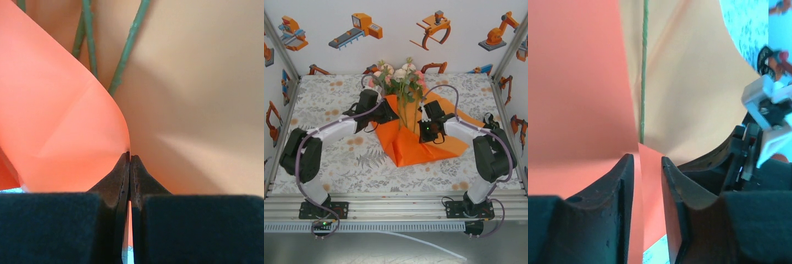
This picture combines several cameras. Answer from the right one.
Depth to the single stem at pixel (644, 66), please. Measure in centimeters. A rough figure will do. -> It's roughly 29cm from the lens.
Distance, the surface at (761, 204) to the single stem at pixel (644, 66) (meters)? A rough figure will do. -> Around 0.27m.
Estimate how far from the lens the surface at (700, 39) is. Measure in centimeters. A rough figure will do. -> Looks like 37cm.
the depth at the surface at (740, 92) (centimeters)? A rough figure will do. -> That's 49cm.
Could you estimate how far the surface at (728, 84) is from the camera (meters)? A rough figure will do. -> Somewhere near 0.45m.
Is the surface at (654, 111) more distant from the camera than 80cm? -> Nope.
